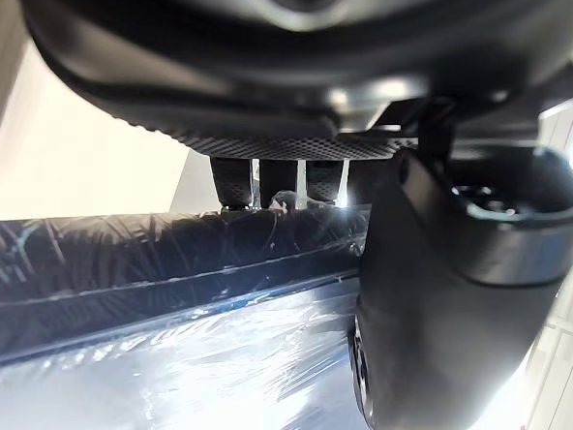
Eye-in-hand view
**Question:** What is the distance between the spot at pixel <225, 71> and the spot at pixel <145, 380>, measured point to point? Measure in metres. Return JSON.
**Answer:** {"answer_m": 0.067}

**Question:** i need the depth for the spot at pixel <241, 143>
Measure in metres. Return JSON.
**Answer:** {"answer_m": 0.073}

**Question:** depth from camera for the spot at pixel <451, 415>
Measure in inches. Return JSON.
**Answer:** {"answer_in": 2.3}

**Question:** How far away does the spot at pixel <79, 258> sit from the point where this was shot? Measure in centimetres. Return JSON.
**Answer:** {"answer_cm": 6.7}

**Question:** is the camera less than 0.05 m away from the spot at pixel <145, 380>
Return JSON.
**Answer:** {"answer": false}

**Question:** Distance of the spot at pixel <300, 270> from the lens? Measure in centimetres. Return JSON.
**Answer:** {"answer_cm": 7.8}

